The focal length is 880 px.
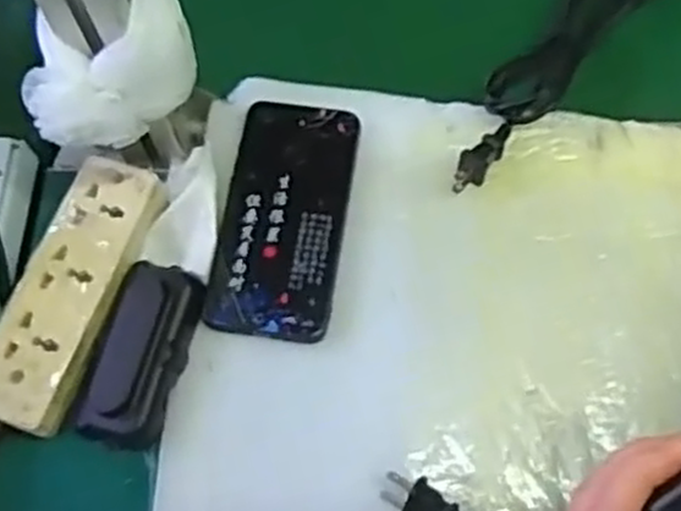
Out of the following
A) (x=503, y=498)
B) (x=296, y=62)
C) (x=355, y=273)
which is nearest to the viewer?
(x=503, y=498)

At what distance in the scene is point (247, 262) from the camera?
0.536m

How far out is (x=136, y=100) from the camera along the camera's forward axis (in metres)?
0.471

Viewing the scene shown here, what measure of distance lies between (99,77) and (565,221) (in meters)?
0.293

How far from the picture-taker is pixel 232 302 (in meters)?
0.529

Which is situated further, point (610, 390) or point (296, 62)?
point (296, 62)

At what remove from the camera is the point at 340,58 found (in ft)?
2.663

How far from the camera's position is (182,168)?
0.576m

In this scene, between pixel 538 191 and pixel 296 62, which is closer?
pixel 538 191

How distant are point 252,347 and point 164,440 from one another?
0.237ft

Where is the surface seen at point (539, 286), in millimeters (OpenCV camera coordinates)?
(121, 19, 536)

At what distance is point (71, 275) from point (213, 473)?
0.146 metres

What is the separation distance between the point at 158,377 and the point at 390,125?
21.7 centimetres

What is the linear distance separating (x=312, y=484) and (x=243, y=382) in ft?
0.230

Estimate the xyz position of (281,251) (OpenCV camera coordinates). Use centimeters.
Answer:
(-3.6, -0.3, 53.8)

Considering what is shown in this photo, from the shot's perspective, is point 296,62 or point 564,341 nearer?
point 564,341

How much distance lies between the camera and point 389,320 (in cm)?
52.7

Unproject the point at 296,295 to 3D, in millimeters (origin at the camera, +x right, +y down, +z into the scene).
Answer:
(-26, 24, 528)

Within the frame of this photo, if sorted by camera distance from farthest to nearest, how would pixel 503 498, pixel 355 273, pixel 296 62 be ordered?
pixel 296 62
pixel 355 273
pixel 503 498

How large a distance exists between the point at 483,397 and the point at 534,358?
3.9cm

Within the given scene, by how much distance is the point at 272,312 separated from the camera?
0.524m

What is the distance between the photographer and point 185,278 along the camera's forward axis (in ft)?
1.738

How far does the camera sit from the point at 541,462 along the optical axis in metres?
0.497
